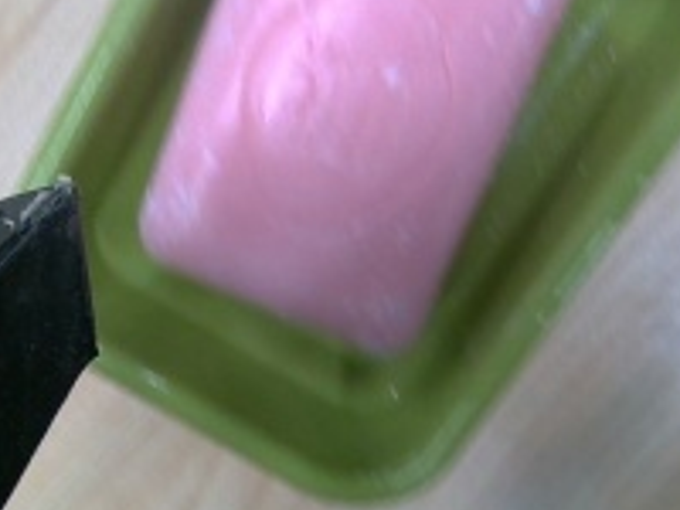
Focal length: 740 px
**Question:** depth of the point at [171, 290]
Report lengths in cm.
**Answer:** ~15.8 cm.

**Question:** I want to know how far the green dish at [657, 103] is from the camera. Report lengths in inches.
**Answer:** ~4.7 in.

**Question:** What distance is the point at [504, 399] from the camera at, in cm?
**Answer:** ~17.0 cm.

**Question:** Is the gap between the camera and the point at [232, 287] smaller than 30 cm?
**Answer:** Yes.

